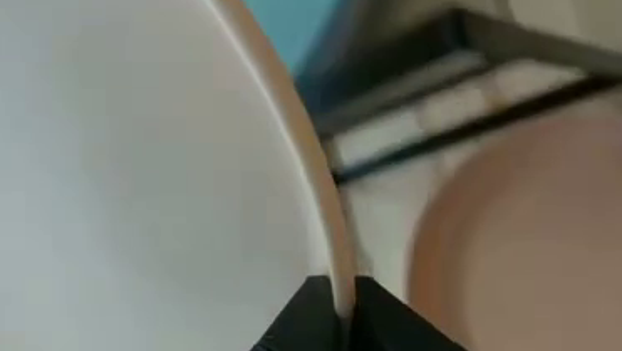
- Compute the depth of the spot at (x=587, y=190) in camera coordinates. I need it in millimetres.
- About 267 mm.
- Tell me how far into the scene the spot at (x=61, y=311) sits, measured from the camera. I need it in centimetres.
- About 14.4 cm.
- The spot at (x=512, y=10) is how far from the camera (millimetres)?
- About 292 mm.
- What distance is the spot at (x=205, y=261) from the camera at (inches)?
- About 4.7 in.
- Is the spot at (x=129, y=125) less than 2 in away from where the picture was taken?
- No.
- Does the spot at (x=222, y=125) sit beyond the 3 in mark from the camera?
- Yes.
